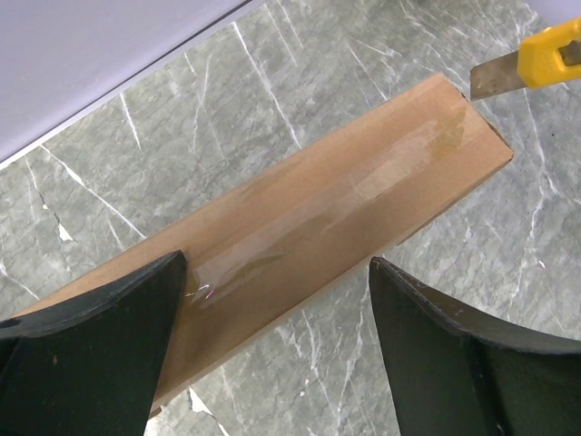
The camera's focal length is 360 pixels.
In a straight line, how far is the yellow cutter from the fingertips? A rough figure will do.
Around 5 in to the yellow cutter.
